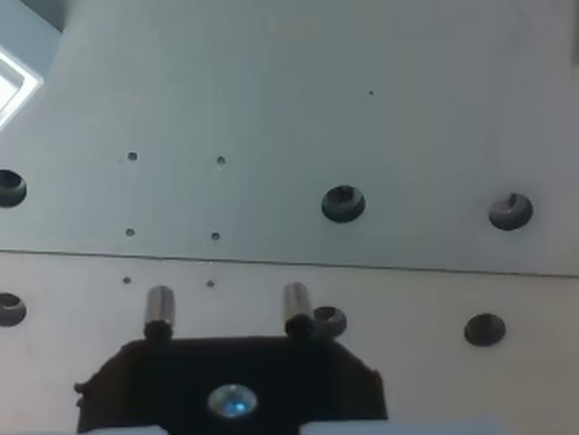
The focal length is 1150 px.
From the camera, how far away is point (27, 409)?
1.708 ft

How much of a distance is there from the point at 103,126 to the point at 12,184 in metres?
0.045

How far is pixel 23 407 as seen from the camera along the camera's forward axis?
52.0 cm

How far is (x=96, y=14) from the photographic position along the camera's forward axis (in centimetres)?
43.2

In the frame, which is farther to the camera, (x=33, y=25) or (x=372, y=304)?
(x=372, y=304)

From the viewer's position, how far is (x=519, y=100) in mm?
463

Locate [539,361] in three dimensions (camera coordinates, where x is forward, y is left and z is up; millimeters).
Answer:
(528, -107, -61)

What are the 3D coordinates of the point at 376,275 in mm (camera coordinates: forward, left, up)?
(499, -36, -24)

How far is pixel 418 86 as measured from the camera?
1.499 ft

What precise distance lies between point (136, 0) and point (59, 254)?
114mm

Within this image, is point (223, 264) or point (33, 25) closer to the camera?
point (33, 25)

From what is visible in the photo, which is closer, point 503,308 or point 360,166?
point 360,166

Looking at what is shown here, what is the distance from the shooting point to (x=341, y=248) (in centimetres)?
49.1

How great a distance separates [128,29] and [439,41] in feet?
0.380

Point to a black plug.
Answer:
[231, 386]

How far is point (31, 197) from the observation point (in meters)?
0.468

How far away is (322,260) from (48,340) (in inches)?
4.77

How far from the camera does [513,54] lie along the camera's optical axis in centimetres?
45.3
